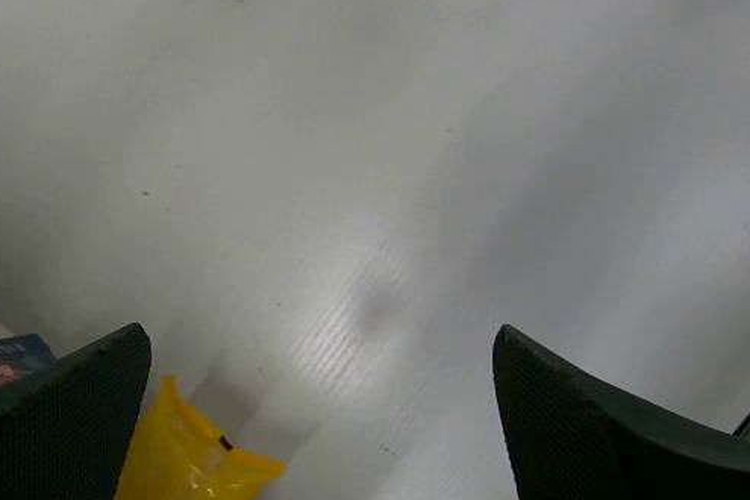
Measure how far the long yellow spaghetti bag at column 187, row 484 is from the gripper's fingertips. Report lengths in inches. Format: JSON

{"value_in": 8.9}

